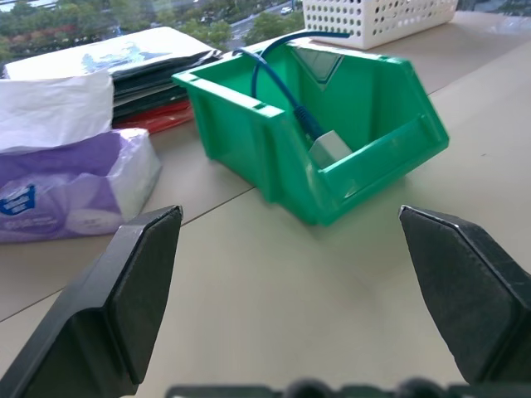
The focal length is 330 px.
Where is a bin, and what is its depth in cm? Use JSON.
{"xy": [367, 97], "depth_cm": 24.6}
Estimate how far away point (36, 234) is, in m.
0.21
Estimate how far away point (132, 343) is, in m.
0.07
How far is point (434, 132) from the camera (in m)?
0.21
